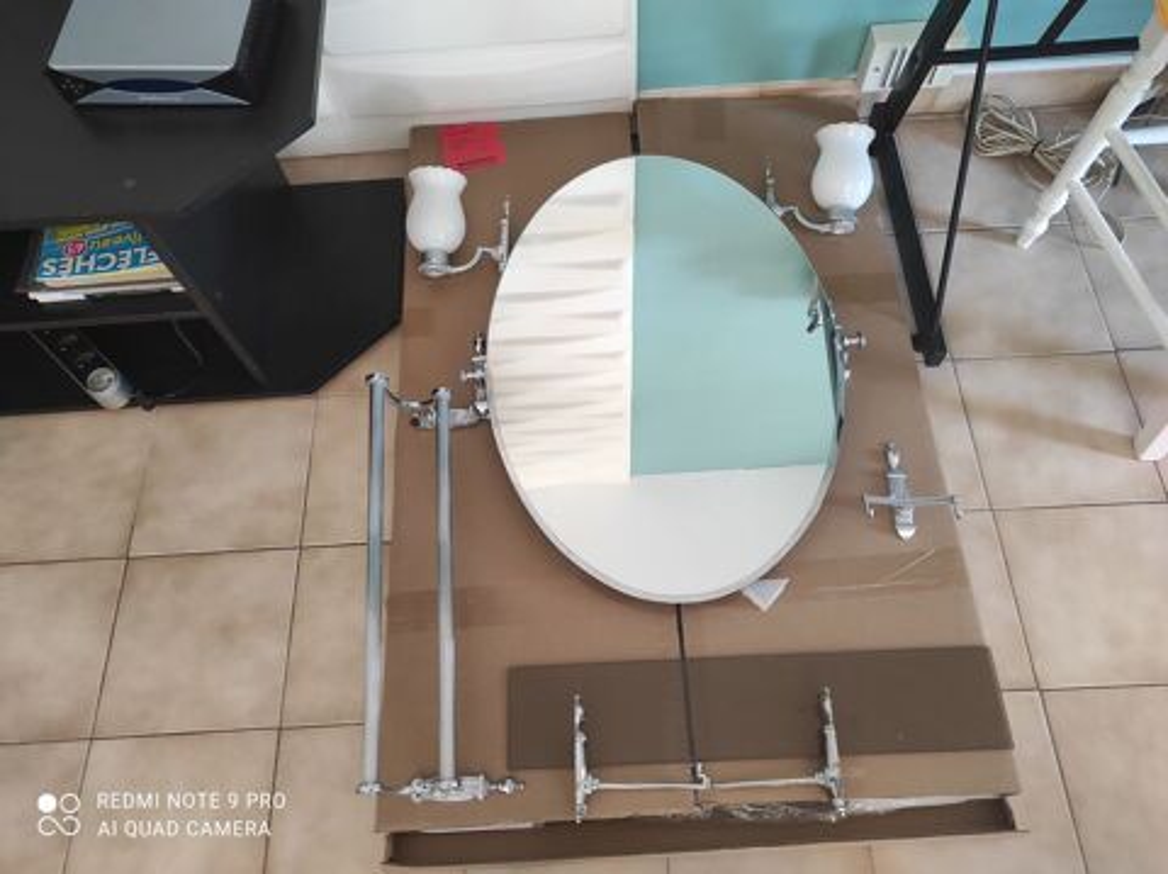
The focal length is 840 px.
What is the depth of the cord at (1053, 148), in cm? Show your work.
Endpoints: (978, 122), (1116, 179)
Physical size ≈ 33.5 cm
Size in pixels = √((1116 - 978)² + (179 - 122)²) = 149 px
Distance = focal length · physical size / size in pixels = 840 · 33.5 / 149 = 188.9 cm
